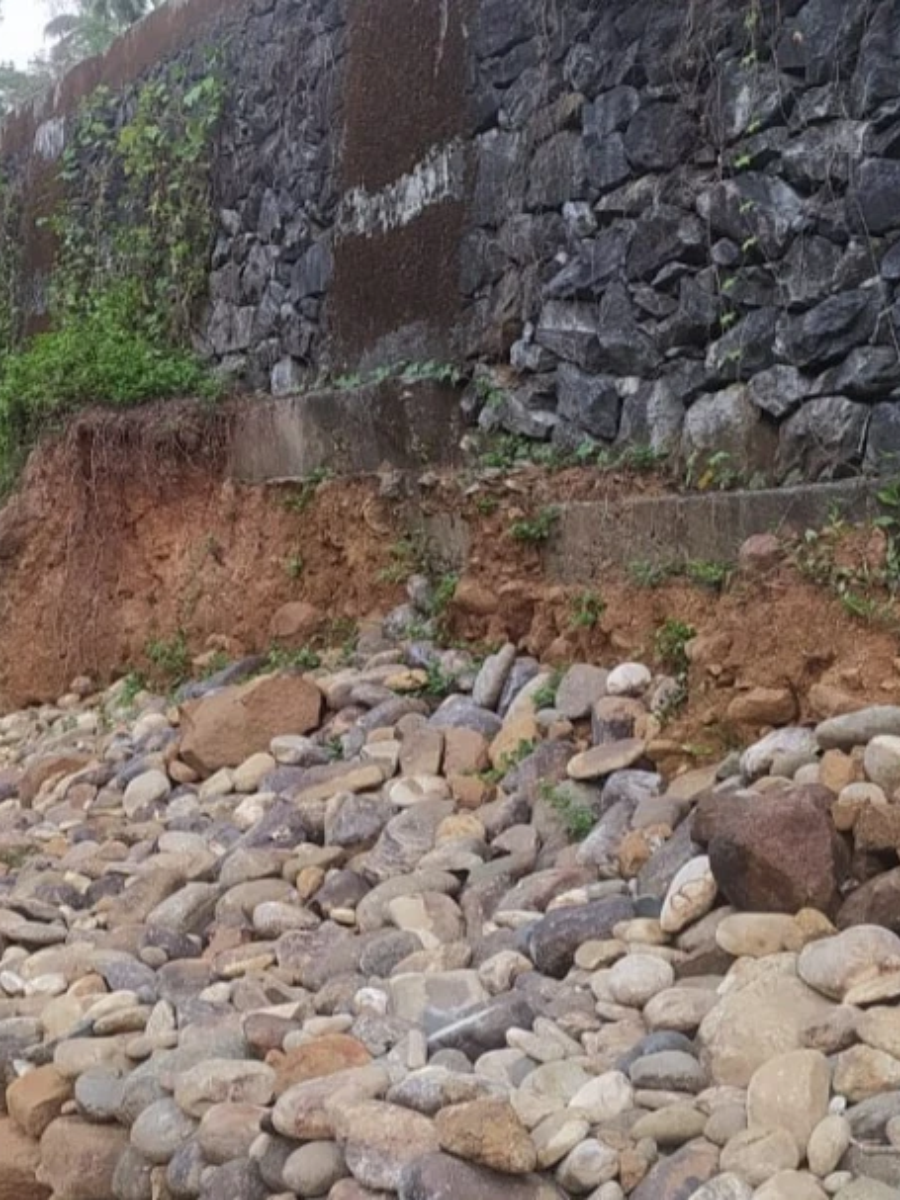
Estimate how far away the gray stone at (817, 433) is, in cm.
423.0
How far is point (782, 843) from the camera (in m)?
3.238
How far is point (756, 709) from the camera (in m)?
3.883
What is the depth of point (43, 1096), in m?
3.834
